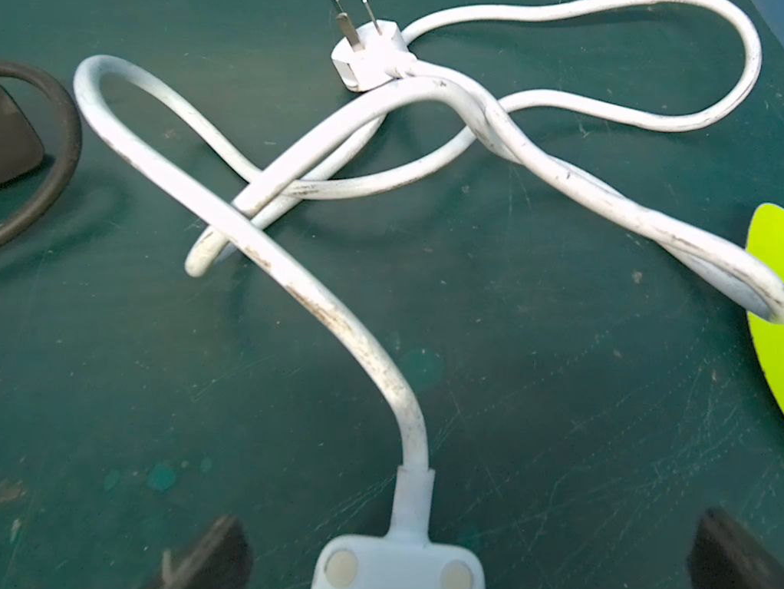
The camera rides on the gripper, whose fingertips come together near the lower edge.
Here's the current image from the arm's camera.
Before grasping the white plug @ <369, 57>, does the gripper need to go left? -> Yep
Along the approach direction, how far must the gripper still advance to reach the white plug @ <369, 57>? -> Approximately 205 mm
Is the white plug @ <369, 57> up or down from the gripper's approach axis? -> Up
